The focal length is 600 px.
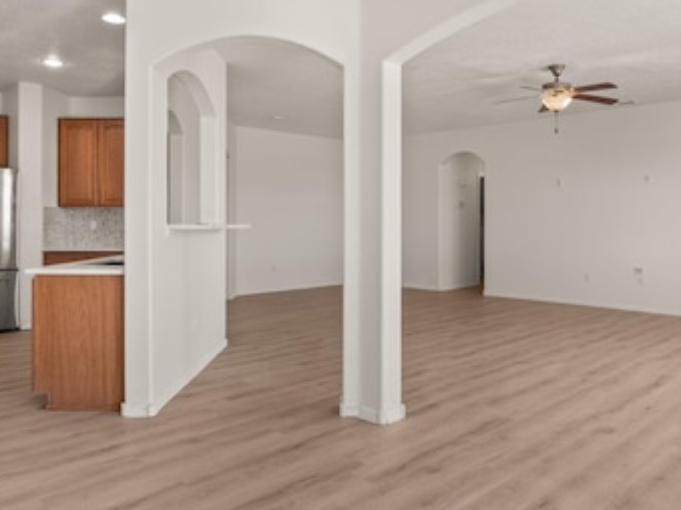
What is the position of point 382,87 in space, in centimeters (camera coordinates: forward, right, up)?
(364, 27, 104)

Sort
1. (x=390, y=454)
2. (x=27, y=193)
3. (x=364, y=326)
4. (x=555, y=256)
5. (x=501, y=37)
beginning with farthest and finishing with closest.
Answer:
(x=555, y=256) > (x=27, y=193) > (x=501, y=37) > (x=364, y=326) > (x=390, y=454)

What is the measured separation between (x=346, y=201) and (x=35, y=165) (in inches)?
186

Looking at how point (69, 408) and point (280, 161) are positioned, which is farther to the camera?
point (280, 161)

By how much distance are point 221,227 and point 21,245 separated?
10.5 feet

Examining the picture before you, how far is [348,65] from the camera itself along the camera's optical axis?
3726mm

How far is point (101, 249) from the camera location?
7.47 metres

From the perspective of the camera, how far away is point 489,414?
386 centimetres

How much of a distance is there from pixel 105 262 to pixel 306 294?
18.3 feet

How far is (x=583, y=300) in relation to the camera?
28.7 feet

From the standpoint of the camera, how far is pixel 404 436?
3.49 metres

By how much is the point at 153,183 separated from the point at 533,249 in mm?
6864

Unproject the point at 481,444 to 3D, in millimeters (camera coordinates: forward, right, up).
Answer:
(3364, 781, -1037)

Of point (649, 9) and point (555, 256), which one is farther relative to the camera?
point (555, 256)

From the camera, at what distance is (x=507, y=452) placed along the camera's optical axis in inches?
128

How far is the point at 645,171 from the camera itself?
7961mm

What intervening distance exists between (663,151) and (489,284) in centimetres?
332

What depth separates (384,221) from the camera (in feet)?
12.1

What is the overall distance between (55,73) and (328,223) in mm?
5824

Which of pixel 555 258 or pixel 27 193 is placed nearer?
pixel 27 193

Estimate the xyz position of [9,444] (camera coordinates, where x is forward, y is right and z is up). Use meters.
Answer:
(3.47, -1.84, -1.05)

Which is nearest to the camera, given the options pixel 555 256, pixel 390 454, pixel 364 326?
pixel 390 454

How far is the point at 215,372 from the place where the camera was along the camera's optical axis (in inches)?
195
